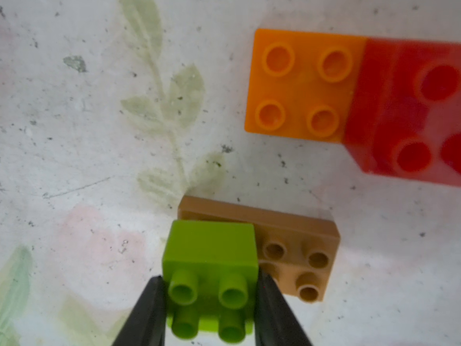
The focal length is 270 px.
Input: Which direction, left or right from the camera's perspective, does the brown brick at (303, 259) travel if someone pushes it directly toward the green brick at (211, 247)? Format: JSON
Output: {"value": "left"}
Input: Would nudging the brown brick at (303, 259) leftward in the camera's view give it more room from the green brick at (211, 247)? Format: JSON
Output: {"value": "no"}
